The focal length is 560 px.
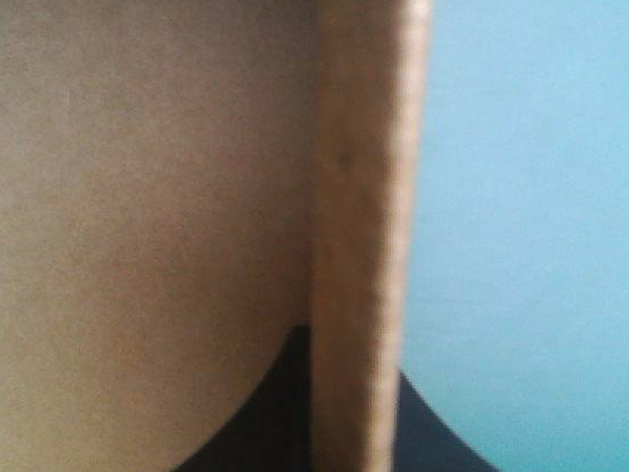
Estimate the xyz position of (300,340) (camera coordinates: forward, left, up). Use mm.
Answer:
(109, 3, -20)

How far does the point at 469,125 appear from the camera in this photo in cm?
21.1

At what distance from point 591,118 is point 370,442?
0.644 feet

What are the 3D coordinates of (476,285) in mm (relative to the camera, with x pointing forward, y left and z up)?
(219, -63, -19)

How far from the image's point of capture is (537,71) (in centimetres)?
21.0

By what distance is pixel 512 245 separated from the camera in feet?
0.71

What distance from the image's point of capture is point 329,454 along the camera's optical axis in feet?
0.21

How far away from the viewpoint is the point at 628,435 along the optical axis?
0.754 ft

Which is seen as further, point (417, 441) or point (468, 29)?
point (468, 29)

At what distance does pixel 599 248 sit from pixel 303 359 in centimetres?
16.5

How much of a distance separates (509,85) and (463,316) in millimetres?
90

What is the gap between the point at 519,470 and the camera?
8.99 inches

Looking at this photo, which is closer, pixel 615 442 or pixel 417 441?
pixel 417 441

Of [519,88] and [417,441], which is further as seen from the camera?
[519,88]

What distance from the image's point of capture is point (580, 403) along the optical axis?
0.23 meters

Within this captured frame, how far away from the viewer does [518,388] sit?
0.737 feet

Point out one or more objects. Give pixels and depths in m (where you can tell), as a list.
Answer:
- upright side wall (364, 197)
- teal-green cover (558, 197): 0.217 m

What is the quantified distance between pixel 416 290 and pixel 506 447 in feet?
0.24
